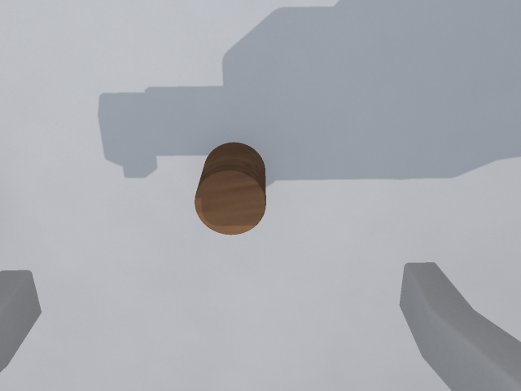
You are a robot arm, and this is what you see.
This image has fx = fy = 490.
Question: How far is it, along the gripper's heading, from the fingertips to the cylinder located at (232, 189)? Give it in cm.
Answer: 3.7 cm

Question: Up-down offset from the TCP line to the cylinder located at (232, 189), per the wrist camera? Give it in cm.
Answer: up by 1.0 cm

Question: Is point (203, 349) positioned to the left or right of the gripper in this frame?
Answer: left

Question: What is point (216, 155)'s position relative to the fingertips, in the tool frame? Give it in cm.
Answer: left by 0.4 cm / up by 1.5 cm / forward by 5.3 cm

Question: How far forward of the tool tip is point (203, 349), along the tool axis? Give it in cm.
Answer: 6.4 cm

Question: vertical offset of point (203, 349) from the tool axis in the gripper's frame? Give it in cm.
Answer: down by 7.5 cm

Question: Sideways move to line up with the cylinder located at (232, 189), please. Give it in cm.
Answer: right by 0.2 cm

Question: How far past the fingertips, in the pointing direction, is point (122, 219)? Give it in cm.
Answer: 6.4 cm

